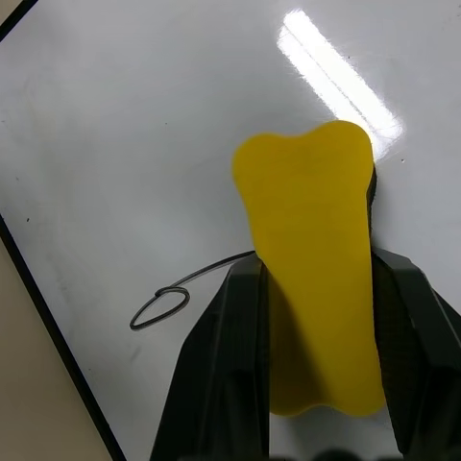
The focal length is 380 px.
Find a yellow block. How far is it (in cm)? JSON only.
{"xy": [302, 184], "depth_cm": 8.9}
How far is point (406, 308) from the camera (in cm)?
7.0
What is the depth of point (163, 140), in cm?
13.1
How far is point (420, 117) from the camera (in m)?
0.108
